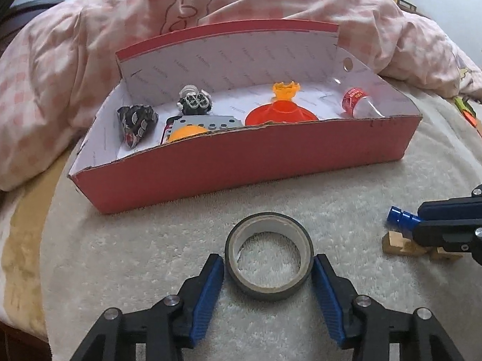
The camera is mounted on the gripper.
The real width of the tape roll seen at [266, 222] is roughly 0.049 meters.
Relative to the camera, the tape roll seen at [266, 222] sits at a depth of 0.127 meters.
